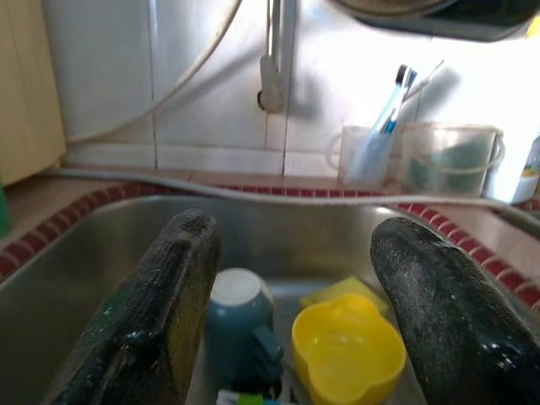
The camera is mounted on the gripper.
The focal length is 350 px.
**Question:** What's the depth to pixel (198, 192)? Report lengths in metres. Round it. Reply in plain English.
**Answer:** The depth of pixel (198, 192) is 0.44 metres.

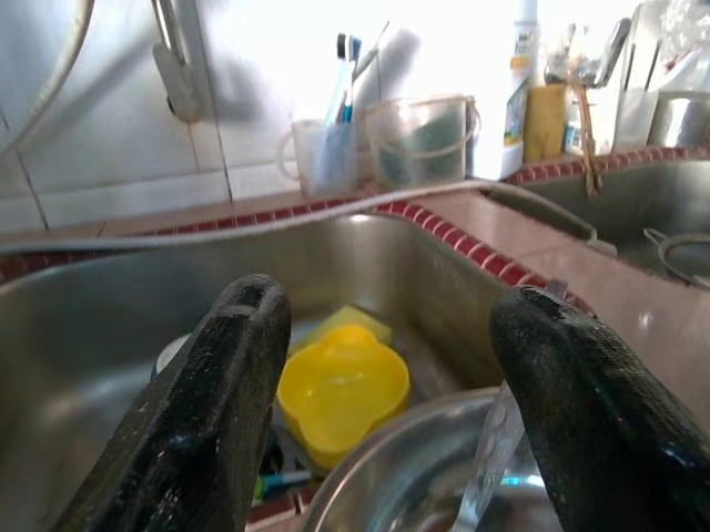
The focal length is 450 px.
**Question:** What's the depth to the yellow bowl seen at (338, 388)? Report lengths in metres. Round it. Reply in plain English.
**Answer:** The depth of the yellow bowl seen at (338, 388) is 0.40 metres.

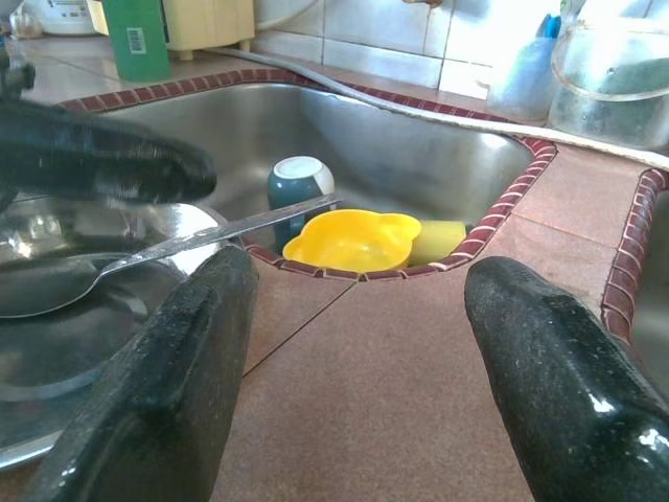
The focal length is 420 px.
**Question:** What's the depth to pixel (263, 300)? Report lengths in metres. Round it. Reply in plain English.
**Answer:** The depth of pixel (263, 300) is 0.19 metres.

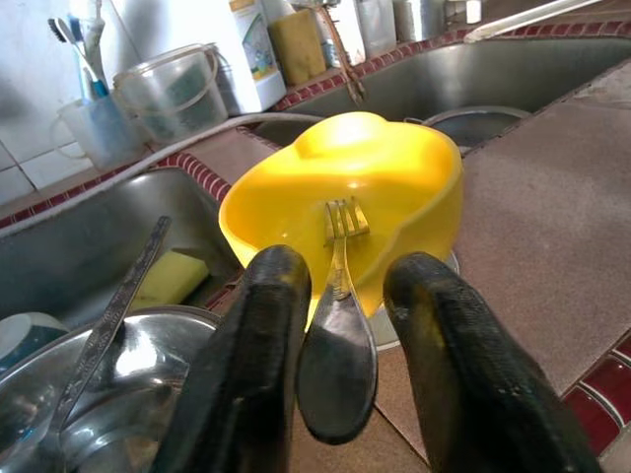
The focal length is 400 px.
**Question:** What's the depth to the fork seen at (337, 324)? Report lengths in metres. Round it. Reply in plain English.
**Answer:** The depth of the fork seen at (337, 324) is 0.10 metres.

